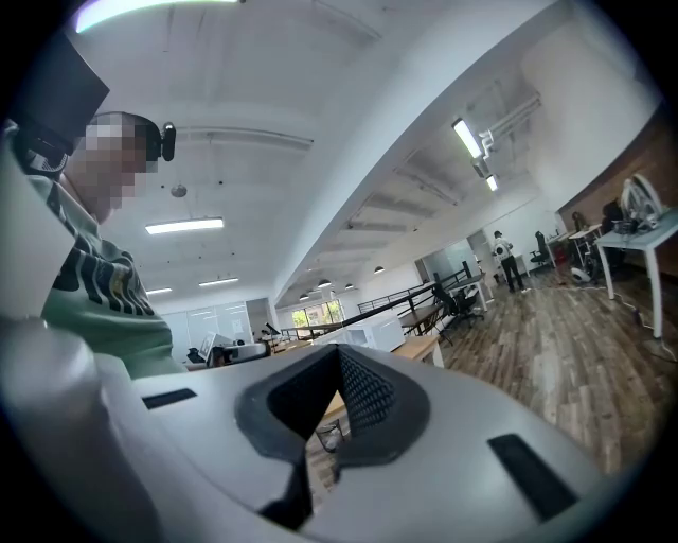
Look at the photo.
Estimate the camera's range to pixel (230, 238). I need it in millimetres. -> Approximately 3778 mm.
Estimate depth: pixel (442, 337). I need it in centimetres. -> Approximately 265 cm.
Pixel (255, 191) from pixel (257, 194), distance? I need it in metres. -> Approximately 0.11 m.
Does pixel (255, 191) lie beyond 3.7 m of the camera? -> No.
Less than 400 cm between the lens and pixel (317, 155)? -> Yes.
